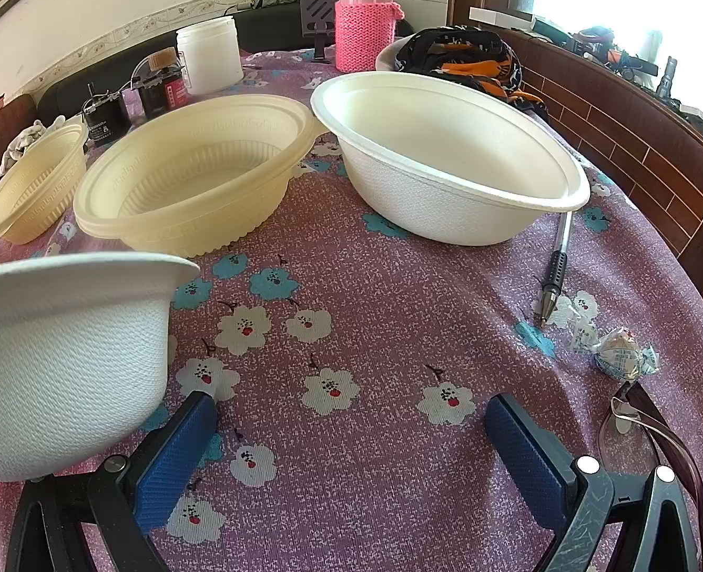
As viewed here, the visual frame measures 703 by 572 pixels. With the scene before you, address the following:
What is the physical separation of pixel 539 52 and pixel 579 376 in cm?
105.1

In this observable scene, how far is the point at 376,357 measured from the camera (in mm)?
125

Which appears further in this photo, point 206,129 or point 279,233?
point 206,129

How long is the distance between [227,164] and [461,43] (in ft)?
0.838

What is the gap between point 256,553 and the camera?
7.7 centimetres

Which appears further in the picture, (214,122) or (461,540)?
(214,122)

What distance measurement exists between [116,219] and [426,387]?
0.486 feet

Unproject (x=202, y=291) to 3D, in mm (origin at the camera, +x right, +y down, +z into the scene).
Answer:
(-73, 2, 146)

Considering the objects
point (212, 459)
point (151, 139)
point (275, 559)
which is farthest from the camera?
point (151, 139)

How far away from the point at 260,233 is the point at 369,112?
0.103m

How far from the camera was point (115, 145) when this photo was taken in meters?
0.164

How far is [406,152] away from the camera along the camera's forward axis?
0.204m

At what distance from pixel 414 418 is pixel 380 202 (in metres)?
0.098

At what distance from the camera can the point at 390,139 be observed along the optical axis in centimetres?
19.8

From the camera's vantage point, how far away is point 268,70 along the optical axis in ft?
1.305

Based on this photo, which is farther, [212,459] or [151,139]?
[151,139]

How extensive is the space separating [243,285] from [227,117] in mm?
137

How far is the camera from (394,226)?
16.9cm

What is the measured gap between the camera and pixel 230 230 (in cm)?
15.0

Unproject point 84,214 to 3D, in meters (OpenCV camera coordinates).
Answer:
(-0.134, -0.038, 0.119)

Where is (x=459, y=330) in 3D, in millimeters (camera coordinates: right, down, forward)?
(46, 19, 132)

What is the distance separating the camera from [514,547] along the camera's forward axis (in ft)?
0.247

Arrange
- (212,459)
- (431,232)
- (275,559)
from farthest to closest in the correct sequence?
(431,232) → (212,459) → (275,559)
